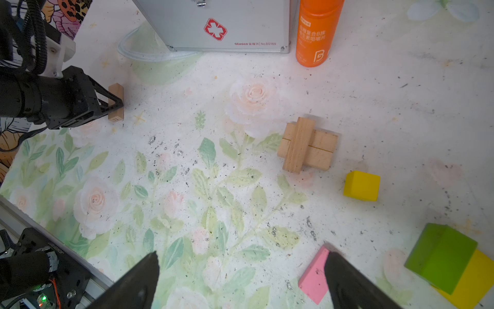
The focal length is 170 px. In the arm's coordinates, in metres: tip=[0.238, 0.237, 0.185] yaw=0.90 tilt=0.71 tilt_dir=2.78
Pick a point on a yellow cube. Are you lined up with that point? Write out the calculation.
Yellow cube: pixel (361, 186)
Going straight down, the gripper lands at: (269, 222)
Gap right in the image ≈ 0.119 m
Gap up in the image ≈ 0.047 m
Image right, in the arm's axes = (cos(yaw), sin(yaw)) = (cos(0.90), sin(0.90)) = (0.622, 0.783)
Image up, in the arm's axes = (-sin(yaw), cos(yaw)) = (-0.783, 0.622)
Move = gap right · image right + gap up · image up = 0.119 · (0.622, 0.783) + 0.047 · (-0.783, 0.622) = (0.037, 0.122) m
New position = tip + move = (0.238, 0.237) + (0.037, 0.122) = (0.275, 0.359) m
Distance to move = √(0.037² + 0.122²) = 0.127 m
Lined up (within 0.02 m)? 0.127 ≥ 0.02, so no
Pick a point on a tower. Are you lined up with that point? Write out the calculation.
Tower: pixel (307, 145)
Going straight down, the gripper lands at: (269, 222)
Gap right in the image ≈ 0.059 m
Gap up in the image ≈ 0.101 m
Image right, in the arm's axes = (cos(yaw), sin(yaw)) = (cos(0.90), sin(0.90)) = (0.622, 0.783)
Image up, in the arm's axes = (-sin(yaw), cos(yaw)) = (-0.783, 0.622)
Move = gap right · image right + gap up · image up = 0.059 · (0.622, 0.783) + 0.101 · (-0.783, 0.622) = (-0.042, 0.109) m
New position = tip + move = (0.238, 0.237) + (-0.042, 0.109) = (0.196, 0.346) m
Distance to move = √((-0.042)² + 0.109²) = 0.117 m
Lined up (within 0.02 m)? 0.117 ≥ 0.02, so no
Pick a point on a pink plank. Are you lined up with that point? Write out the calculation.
Pink plank: pixel (314, 277)
Going straight down, the gripper lands at: (269, 222)
Gap right in the image ≈ 0.057 m
Gap up in the image ≈ -0.061 m
Image right, in the arm's axes = (cos(yaw), sin(yaw)) = (cos(0.90), sin(0.90)) = (0.622, 0.783)
Image up, in the arm's axes = (-sin(yaw), cos(yaw)) = (-0.783, 0.622)
Move = gap right · image right + gap up · image up = 0.057 · (0.622, 0.783) + (-0.061) · (-0.783, 0.622) = (0.083, 0.007) m
New position = tip + move = (0.238, 0.237) + (0.083, 0.007) = (0.321, 0.244) m
Distance to move = √(0.083² + 0.007²) = 0.083 m
Lined up (within 0.02 m)? 0.083 ≥ 0.02, so no
